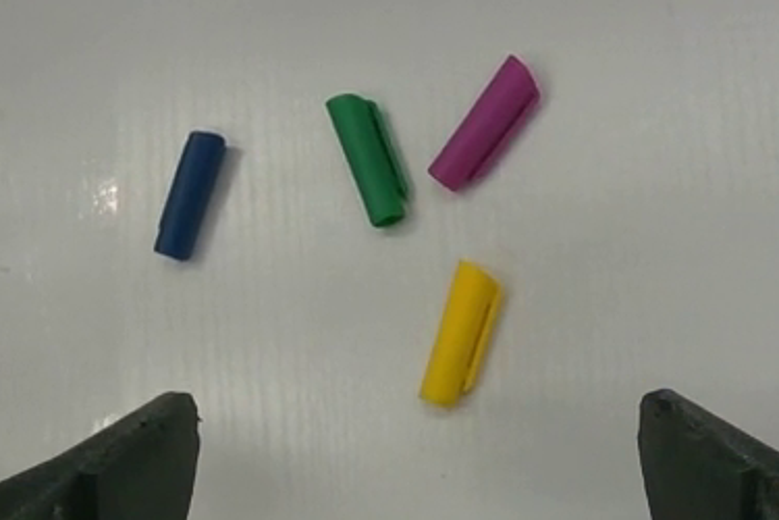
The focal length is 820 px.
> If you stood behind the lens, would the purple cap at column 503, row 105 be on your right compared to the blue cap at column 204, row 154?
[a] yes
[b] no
[a] yes
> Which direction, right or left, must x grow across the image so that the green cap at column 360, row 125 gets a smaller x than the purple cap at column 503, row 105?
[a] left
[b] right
[b] right
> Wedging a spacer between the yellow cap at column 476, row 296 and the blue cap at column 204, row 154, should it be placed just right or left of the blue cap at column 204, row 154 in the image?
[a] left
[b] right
[b] right
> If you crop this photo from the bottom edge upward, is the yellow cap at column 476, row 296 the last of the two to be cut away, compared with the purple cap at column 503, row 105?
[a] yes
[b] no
[b] no
